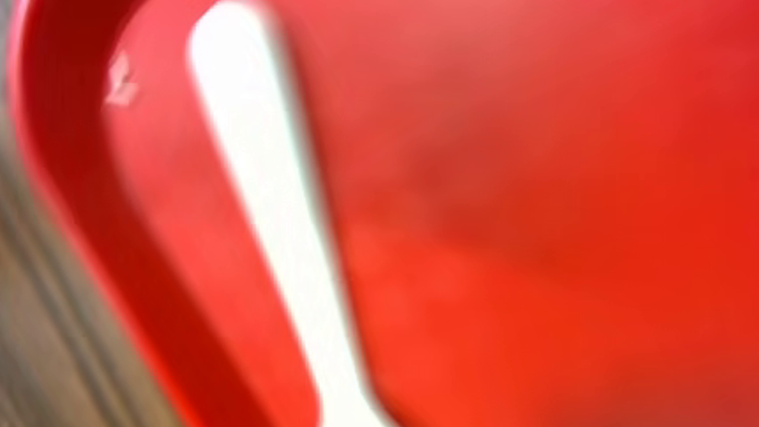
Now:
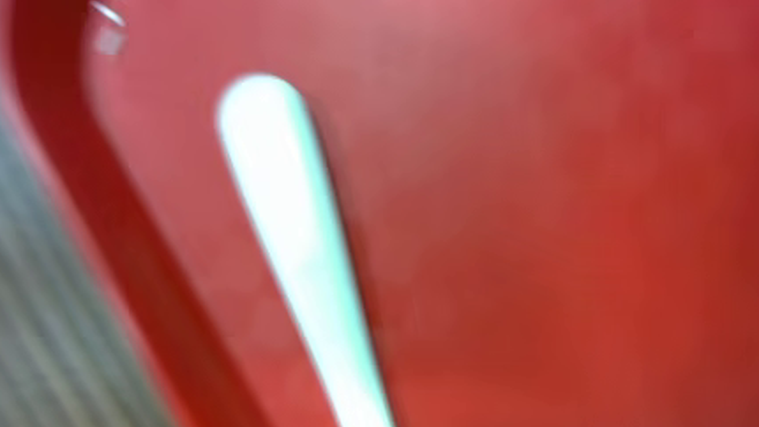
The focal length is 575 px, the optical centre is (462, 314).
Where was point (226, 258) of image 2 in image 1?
[410, 196]
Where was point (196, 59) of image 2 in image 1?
out of view
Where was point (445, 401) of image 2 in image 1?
[622, 354]
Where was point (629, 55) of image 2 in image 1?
out of view
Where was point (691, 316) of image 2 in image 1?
out of view
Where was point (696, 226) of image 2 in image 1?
out of view
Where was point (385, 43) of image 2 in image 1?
out of view
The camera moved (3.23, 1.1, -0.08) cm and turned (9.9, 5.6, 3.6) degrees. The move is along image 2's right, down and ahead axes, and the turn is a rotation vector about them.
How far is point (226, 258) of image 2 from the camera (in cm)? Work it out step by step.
In image 1: (410, 196)
Lens distortion: small
Without the rotation = (410, 196) rotated by (-9.9, -5.6, -3.6) degrees = (350, 301)
Shift in x = 350 - 226 = 124 px
Pixels from centre = 350 - 462 = -112 px
Depth = (focal length · move right - pixels from centre · move ahead) / shift = (575 · 3.23 - (-112) · (-0.08)) / 124 = (1857.25 - 8.96) / 124 = 1848.29 / 124 = 14.9 cm
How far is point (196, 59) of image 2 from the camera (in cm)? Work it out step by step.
In image 1: out of view, so can't triangulate
Estimated depth ≈ 14.7 cm
